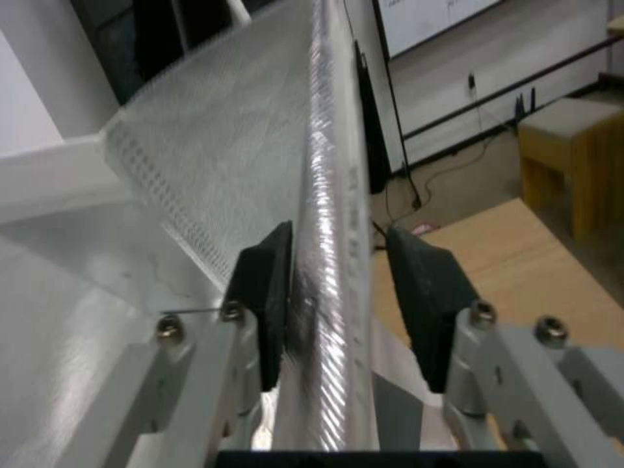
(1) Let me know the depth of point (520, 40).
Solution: 232 centimeters.
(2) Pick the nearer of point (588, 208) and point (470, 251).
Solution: Point (470, 251).
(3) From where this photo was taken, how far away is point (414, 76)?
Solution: 245 centimeters.
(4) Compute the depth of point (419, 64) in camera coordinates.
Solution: 242 centimeters.
